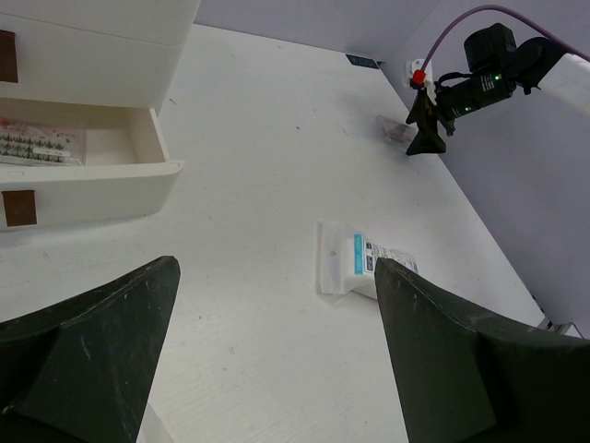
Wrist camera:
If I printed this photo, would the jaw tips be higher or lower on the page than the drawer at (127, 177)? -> The jaw tips are lower in the photo.
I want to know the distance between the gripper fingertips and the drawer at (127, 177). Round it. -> My estimate: 0.22 metres.
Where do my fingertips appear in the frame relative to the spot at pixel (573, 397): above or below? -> In the frame, the fingertips are above the spot at pixel (573, 397).
